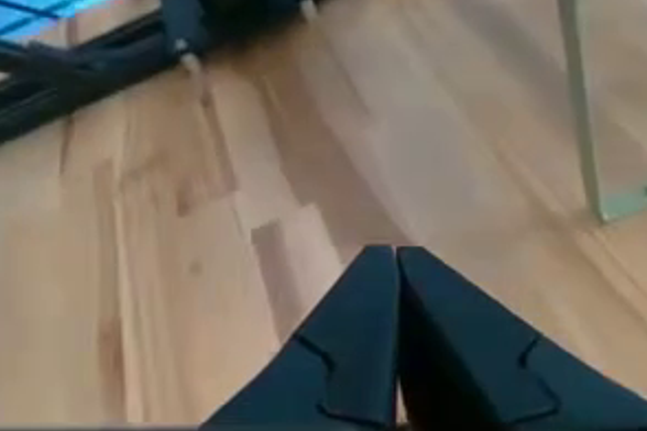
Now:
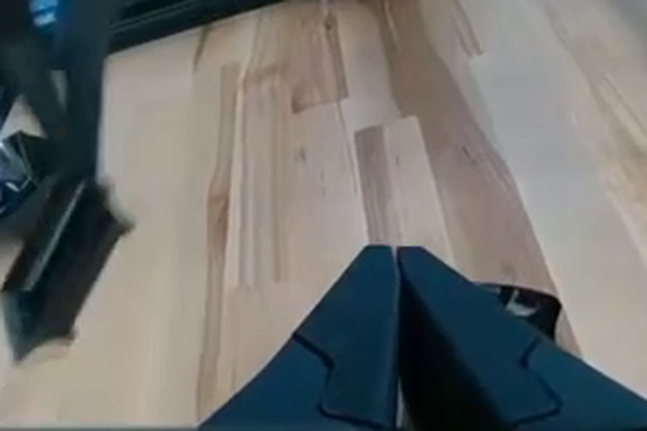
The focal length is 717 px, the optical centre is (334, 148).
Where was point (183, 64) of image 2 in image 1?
[48, 168]
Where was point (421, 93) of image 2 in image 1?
[317, 176]
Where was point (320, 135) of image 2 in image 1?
[213, 239]
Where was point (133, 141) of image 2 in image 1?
[2, 271]
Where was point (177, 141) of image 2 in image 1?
[53, 266]
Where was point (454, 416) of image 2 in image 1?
on the gripper
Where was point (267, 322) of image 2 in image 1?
out of view
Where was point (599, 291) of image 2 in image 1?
hidden
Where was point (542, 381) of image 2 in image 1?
on the gripper
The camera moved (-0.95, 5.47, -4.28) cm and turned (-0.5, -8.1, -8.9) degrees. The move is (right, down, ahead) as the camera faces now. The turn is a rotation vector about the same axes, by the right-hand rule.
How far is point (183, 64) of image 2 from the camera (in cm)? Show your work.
Same point in image 1: (48, 168)
Lens distortion: small
Without the rotation = (48, 168) rotated by (0.5, 8.1, 8.9) degrees = (160, 126)
Shift in y = 126 - 64 = 62 px
Pixels from centre = 126 - 148 = -22 px
Depth = (focal length * move down - pixels from centre * move ahead) / shift = (717 * 5.47 - (-22) * (-4.28)) / 62 = (3921.99 - 94.16) / 62 = 3827.83 / 62 = 61.7 cm
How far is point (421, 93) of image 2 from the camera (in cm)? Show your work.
Same point in image 1: (317, 176)
Lens distortion: small
Without the rotation = (317, 176) rotated by (0.5, 8.1, 8.9) degrees = (415, 175)
Shift in y = 175 - 93 = 82 px
Pixels from centre = 175 - 148 = 27 px
Depth = (focal length * move down - pixels from centre * move ahead) / shift = (717 * 5.47 - 27 * (-4.28)) / 82 = (3921.99 - (-115.56)) / 82 = 4037.55 / 82 = 49.2 cm
